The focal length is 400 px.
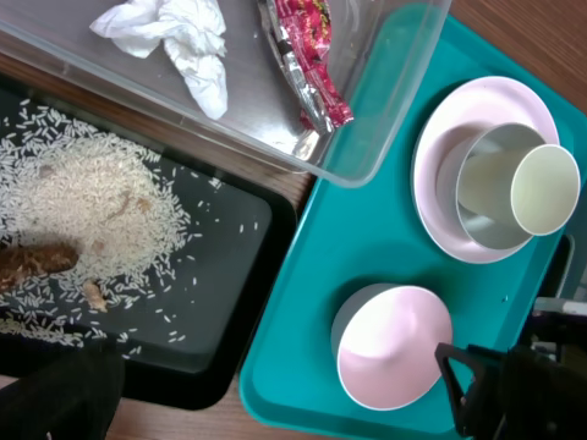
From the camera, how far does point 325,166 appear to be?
34.4 cm

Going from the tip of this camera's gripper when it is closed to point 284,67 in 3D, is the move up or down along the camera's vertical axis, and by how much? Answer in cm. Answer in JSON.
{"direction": "up", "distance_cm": 14.9}

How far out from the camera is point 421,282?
1.339 ft

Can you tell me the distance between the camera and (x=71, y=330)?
1.036 feet

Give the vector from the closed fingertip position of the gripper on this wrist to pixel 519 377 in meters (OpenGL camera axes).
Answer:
(0.046, -0.001, 0.010)

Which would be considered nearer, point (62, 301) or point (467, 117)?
point (62, 301)

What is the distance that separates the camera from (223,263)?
344 millimetres

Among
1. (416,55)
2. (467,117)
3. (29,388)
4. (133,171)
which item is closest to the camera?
(29,388)

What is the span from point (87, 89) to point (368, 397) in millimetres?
347

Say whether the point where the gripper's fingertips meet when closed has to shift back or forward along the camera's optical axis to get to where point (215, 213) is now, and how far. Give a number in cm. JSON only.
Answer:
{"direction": "forward", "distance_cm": 24.0}

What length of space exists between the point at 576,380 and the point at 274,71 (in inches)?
12.03

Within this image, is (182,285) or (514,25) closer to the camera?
(182,285)

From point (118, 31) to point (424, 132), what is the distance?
0.262 m

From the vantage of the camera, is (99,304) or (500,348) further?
(500,348)

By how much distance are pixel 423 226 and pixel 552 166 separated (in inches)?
4.96

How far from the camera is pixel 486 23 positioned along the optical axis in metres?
0.386

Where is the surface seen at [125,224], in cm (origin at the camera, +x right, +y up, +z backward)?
(-13.0, -0.3, -31.3)

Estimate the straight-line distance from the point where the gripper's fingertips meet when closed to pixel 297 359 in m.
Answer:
0.301

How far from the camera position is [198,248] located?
1.101ft

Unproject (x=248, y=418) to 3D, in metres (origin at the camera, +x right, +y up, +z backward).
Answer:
(-0.042, -0.187, -0.374)

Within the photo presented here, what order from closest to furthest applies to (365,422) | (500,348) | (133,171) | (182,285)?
(133,171) < (182,285) < (365,422) < (500,348)

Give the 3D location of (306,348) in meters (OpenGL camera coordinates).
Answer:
(0.013, -0.124, -0.381)

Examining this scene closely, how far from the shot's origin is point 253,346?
1.154ft

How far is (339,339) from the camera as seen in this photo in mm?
344

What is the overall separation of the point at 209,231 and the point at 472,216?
0.867 ft

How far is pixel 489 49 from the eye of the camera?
0.375 metres

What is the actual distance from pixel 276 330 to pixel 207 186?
14.6 centimetres
